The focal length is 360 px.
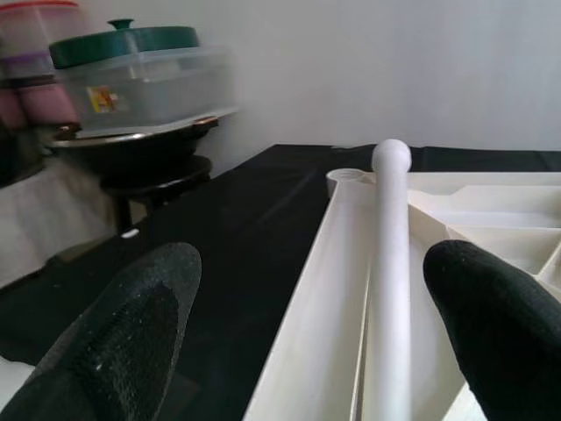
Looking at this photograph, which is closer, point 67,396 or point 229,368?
point 67,396

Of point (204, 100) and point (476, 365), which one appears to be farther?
point (204, 100)

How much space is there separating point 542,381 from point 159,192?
2.554ft

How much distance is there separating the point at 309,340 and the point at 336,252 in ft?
0.411

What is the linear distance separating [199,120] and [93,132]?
230 mm

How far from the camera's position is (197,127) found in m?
0.764

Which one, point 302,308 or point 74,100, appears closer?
point 302,308

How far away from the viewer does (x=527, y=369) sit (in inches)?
2.55

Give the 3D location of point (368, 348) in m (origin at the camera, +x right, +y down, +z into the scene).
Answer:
(0.056, 0.092, 0.231)

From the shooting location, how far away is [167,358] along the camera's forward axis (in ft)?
0.253

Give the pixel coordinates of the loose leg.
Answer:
(391, 264)

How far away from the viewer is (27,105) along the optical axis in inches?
35.24

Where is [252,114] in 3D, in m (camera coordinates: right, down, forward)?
(-0.075, -0.230, 0.888)

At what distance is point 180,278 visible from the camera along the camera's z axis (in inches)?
3.36

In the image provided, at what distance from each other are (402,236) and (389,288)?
2.17 inches

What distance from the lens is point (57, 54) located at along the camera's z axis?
2.290 feet

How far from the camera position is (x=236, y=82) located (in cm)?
87.9

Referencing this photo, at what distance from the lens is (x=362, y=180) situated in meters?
0.456
